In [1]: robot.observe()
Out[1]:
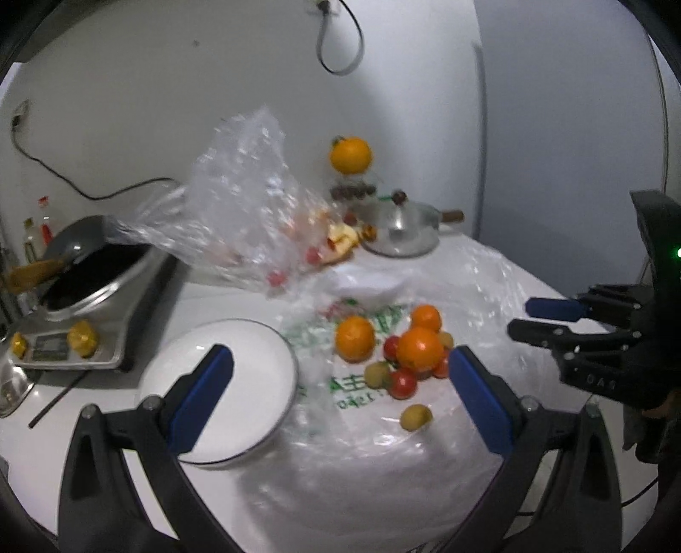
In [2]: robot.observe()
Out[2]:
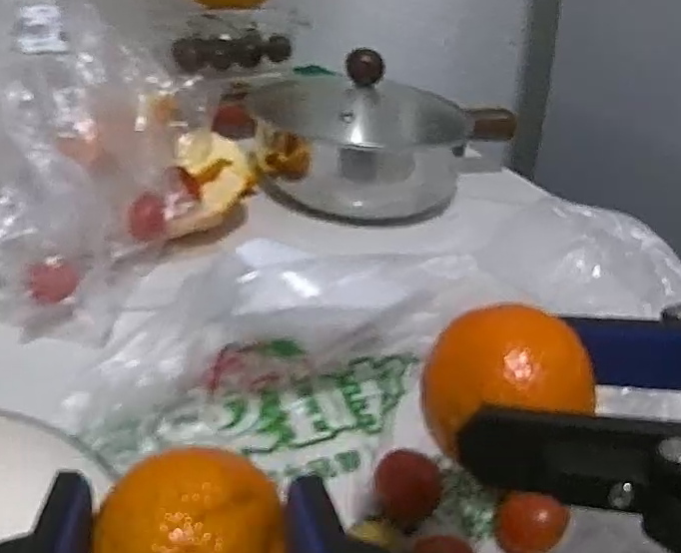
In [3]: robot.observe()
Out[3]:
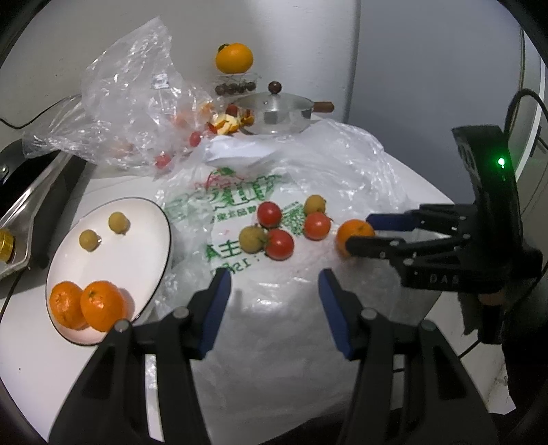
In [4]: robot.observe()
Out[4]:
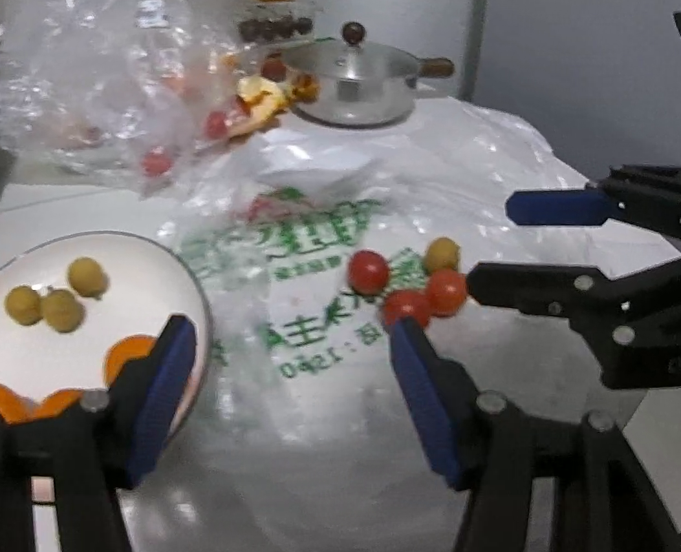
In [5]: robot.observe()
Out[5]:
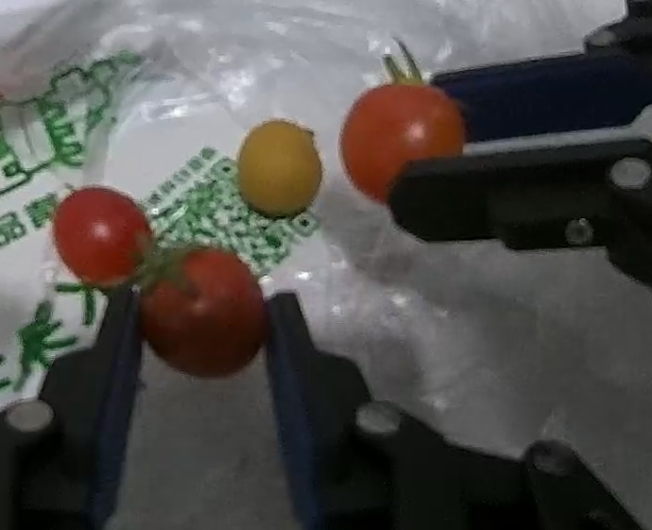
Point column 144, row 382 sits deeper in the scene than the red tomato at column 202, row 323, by 31 millimetres.
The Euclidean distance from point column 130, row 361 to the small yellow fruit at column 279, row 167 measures 72 millimetres.
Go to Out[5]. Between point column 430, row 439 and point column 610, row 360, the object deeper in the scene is point column 610, row 360.
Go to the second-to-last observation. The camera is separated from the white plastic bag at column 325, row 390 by 204 millimetres.
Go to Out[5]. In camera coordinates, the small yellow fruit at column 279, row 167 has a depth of 154 millimetres.
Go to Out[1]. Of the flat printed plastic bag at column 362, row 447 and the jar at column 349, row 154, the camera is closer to the flat printed plastic bag.
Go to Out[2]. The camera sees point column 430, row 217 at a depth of 447 millimetres.
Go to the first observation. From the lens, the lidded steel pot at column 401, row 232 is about 424 millimetres away.
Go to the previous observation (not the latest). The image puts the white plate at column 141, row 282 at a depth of 223 millimetres.
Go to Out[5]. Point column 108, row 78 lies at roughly 186 millimetres from the camera.
